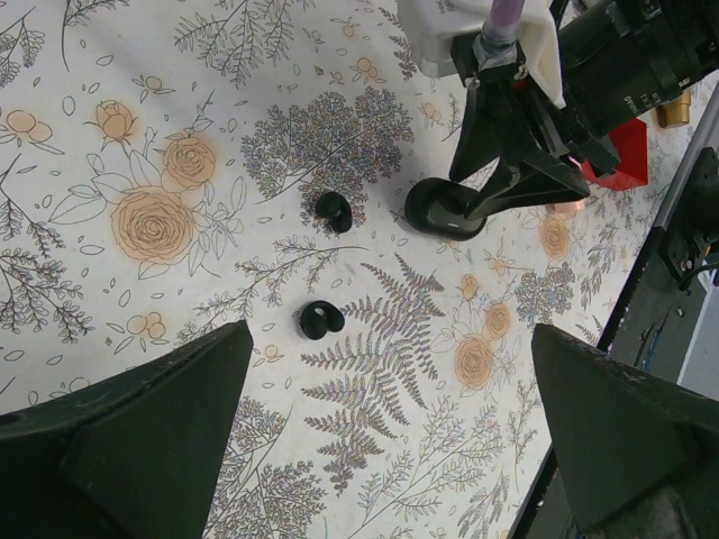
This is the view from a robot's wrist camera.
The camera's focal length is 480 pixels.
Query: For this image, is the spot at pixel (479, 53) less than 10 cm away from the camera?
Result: Nope.
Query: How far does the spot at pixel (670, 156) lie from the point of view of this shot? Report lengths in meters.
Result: 0.549 m.
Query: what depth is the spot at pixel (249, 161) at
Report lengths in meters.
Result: 0.288 m.
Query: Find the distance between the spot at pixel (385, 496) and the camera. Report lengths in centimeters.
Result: 31.2 cm.
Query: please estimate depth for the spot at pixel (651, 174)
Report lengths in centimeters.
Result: 52.1 cm.
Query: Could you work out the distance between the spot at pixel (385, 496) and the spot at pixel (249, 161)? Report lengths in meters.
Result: 0.228 m.
